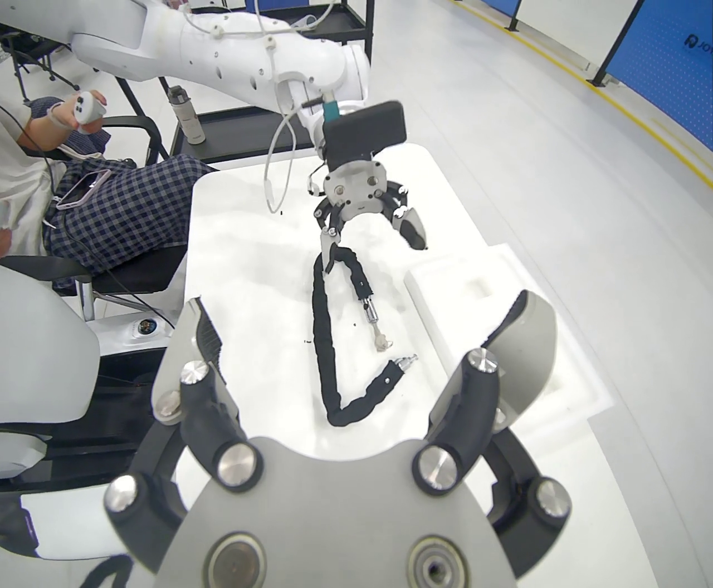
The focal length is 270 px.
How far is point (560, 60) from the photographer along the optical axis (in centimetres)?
232.0

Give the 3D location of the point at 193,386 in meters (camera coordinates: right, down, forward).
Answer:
(-0.045, 0.030, 0.078)

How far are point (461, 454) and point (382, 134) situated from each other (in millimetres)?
228

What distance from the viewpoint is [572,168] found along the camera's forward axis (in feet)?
5.039

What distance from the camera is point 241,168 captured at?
65.7cm

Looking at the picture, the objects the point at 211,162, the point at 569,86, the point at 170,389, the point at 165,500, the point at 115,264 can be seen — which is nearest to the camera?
the point at 165,500

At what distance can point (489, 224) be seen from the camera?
1322 mm

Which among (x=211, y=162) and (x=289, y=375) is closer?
(x=289, y=375)

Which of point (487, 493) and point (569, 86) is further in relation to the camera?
point (569, 86)

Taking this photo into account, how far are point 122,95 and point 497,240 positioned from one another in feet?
9.879

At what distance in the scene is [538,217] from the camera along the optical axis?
1.341 m

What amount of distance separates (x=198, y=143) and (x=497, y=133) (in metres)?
1.789

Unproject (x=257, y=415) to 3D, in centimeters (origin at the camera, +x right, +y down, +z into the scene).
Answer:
(-13.2, 19.5, 39.4)

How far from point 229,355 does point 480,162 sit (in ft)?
5.684

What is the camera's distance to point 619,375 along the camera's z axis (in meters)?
0.955

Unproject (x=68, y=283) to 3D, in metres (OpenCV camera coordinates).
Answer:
(-0.685, -0.002, 0.624)

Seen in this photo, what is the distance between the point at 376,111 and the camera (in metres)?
0.210

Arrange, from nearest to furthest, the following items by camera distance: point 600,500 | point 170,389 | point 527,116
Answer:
point 170,389 → point 600,500 → point 527,116

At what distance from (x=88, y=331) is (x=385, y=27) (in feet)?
12.122

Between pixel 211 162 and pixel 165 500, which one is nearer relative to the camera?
pixel 165 500

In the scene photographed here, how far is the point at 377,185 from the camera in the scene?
0.307 m

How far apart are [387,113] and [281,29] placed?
0.637ft

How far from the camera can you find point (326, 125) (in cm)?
21.5
